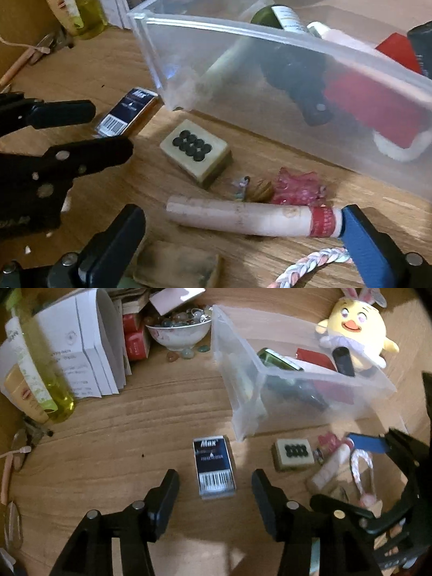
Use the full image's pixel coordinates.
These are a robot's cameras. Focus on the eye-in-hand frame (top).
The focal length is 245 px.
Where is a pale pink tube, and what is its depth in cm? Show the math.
Pixel: (244, 218)
Edge pixels: (253, 234), (255, 202)
Size in the image = √((255 - 253)² + (234 - 202)²) = 32 px
True size ≈ 1.5 cm
Distance = focal length × true size / size in the image = 245 × 1.5 / 32 = 11.5 cm
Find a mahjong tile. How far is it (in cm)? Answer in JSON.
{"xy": [195, 150], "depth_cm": 13.0}
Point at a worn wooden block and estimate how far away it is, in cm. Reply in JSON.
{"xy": [177, 270], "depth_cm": 9.8}
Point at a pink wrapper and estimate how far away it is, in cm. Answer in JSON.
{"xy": [297, 189], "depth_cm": 12.4}
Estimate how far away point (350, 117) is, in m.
0.10
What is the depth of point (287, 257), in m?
0.11
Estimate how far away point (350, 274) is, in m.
0.10
